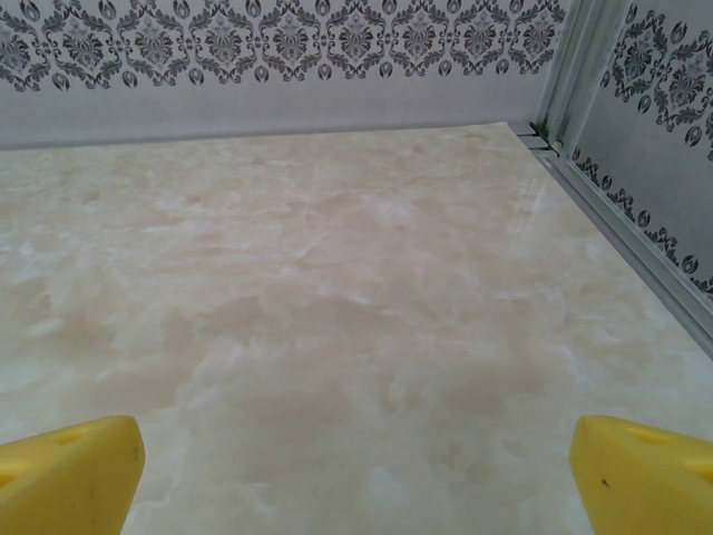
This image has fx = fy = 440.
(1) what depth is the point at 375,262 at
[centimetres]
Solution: Around 27.9 cm
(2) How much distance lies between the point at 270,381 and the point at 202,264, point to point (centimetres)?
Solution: Around 9.7 cm
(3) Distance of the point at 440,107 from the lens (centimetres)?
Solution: Around 43.7 cm
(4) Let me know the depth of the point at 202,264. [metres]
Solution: Around 0.269 m
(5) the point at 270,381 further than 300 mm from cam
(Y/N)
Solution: N
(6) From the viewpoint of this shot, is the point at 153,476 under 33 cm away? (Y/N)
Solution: Y
